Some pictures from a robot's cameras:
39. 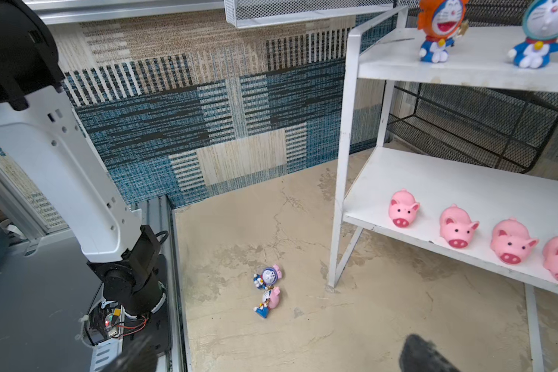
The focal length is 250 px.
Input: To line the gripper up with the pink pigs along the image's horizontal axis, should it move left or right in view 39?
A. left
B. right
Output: B
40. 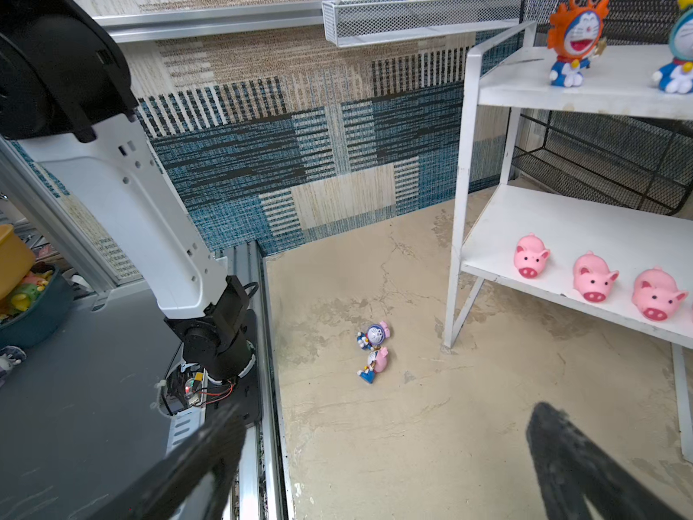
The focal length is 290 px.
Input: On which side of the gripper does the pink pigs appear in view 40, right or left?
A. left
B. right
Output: B
